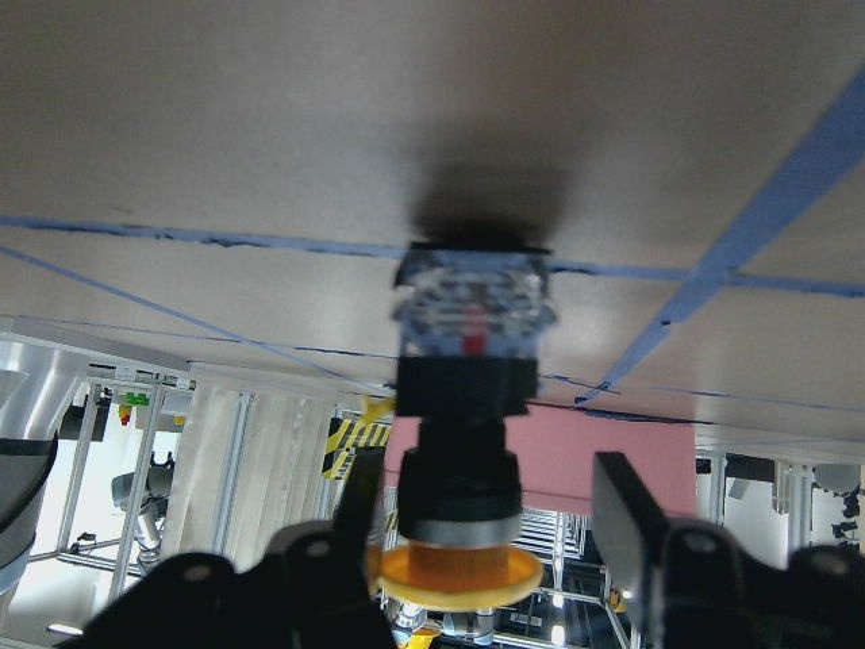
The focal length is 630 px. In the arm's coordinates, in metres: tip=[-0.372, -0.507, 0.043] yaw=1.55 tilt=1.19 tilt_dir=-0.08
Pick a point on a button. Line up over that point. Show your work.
Button: at (466, 404)
Spot straight below the gripper: (515, 264)
Offset right in the image ≈ -0.007 m
Offset up in the image ≈ 0.016 m (measured in the arm's xy plane; from this camera angle, the point appears below the landing spot)
Image right, in the arm's axes = (cos(yaw), sin(yaw)) = (cos(1.55), sin(1.55)) = (0.021, 1.000)
Image up, in the arm's axes = (-sin(yaw), cos(yaw)) = (-1.000, 0.021)
Move = offset right · image right + offset up · image up = -0.007 · (0.021, 1.000) + 0.016 · (-1.000, 0.021) = (-0.016, -0.007) m
Goal = tip + move = (-0.372, -0.507) + (-0.016, -0.007) = (-0.388, -0.514) m
Length of the move = √((-0.016)² + (-0.007)²) = 0.017 m
Already lined up (within 0.02 m)? 0.017 < 0.02, so yes
